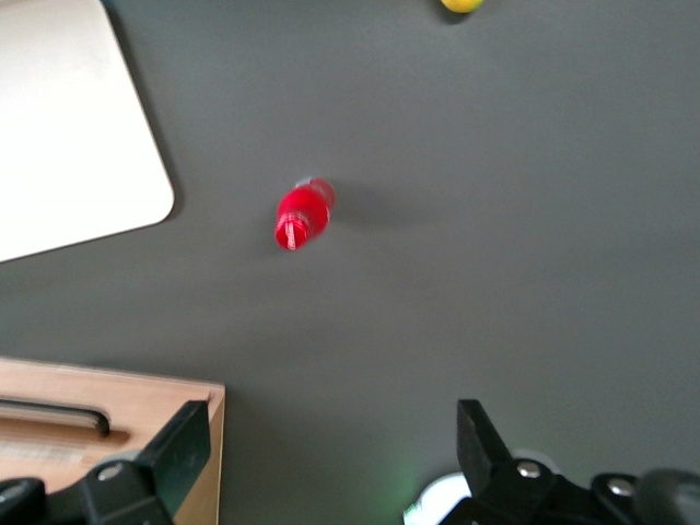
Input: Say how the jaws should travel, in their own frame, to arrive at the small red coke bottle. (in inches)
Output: To touch the small red coke bottle, the robot must shift its gripper 1.4 in left, 2.9 in up and 8.6 in forward.
